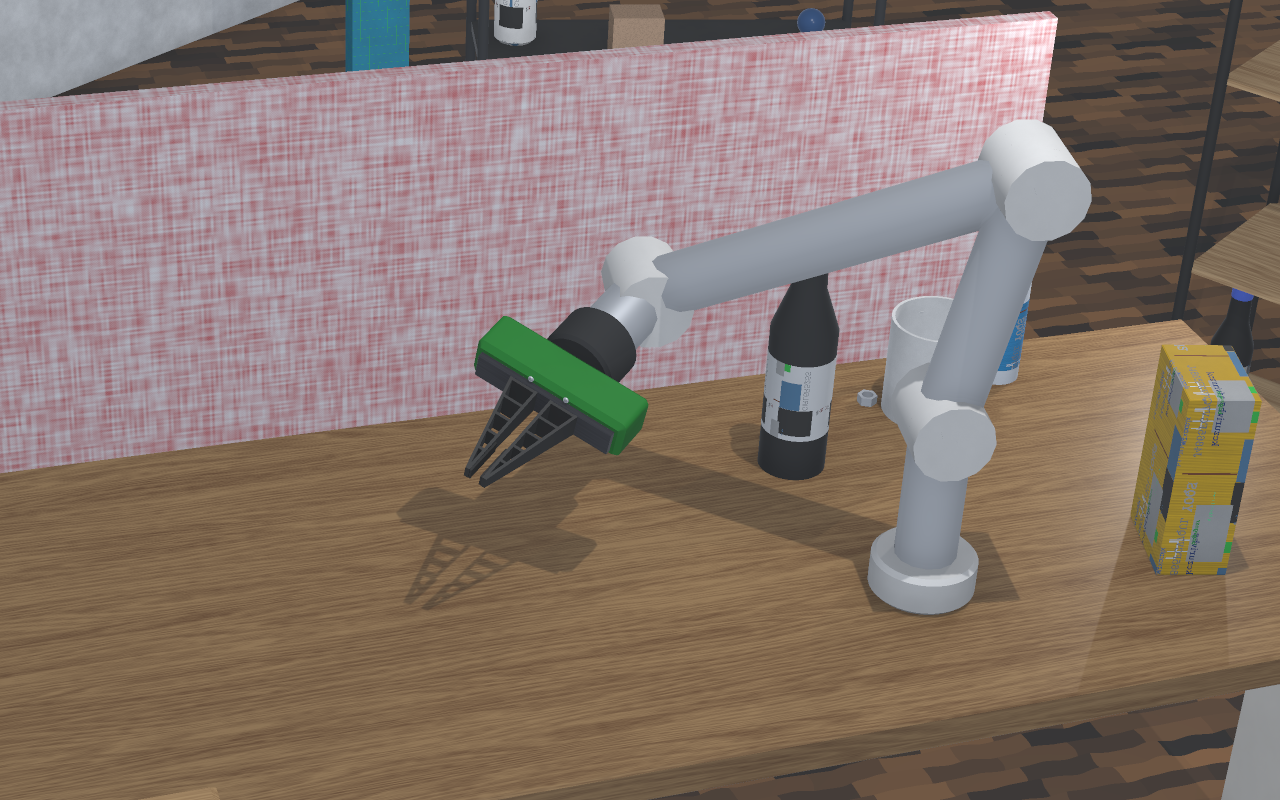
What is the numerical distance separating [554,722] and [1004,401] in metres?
0.654

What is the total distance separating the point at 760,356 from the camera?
2856 mm

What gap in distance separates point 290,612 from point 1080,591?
65.2cm

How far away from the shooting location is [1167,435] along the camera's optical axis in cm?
215.1

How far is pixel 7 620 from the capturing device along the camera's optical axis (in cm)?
203.4

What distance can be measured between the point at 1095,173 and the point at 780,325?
2.348m

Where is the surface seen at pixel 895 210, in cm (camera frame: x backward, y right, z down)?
(-200.6, 19.8, -14.7)

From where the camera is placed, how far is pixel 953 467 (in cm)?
204.4

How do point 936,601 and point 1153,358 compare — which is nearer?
point 936,601

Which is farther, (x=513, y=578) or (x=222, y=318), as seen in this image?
(x=222, y=318)

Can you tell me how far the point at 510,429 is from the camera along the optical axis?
6.761 feet

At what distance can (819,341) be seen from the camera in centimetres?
220.7

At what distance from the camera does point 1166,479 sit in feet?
7.062

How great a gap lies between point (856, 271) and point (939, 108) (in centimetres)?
20.3

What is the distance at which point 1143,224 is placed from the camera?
428.3cm

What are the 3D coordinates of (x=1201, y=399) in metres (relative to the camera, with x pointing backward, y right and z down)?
(-2.093, 0.455, 0.000)

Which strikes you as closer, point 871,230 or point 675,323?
point 871,230
